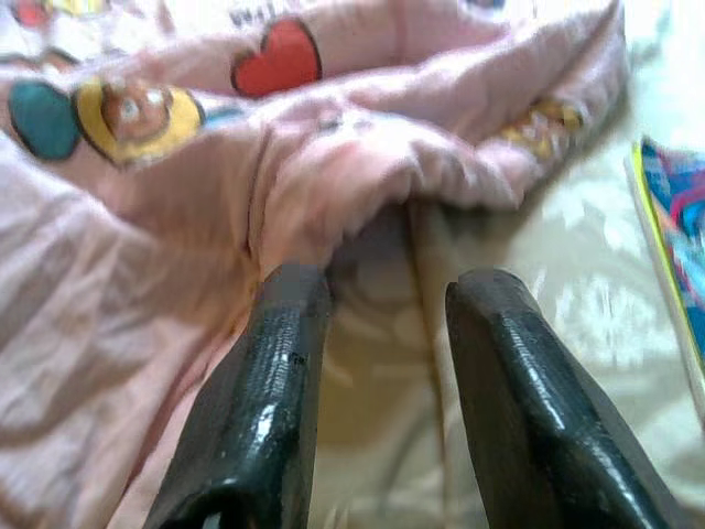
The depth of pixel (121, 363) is 21.7 centimetres.
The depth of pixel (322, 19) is 32.0 centimetres.
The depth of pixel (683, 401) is 23.5 centimetres.
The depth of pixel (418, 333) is 25.4 centimetres.
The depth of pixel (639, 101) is 39.1 centimetres.
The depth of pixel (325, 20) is 32.0 centimetres.
